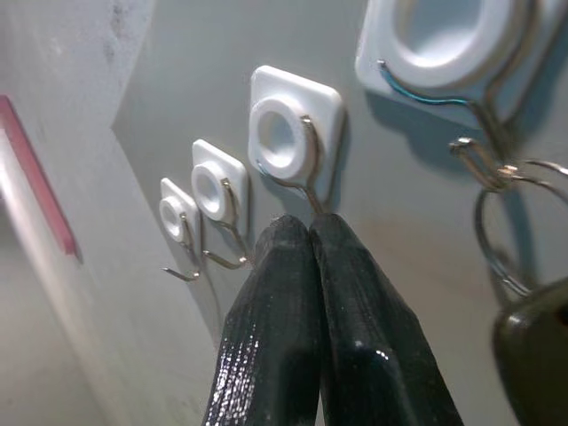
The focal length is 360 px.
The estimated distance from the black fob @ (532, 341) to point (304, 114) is 0.081 m.
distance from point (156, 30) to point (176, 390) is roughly 0.430 m
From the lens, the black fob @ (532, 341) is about 0.065 m away.
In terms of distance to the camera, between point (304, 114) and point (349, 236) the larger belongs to point (304, 114).
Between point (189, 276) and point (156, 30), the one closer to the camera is point (156, 30).
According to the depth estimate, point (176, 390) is 0.455 m from the camera.
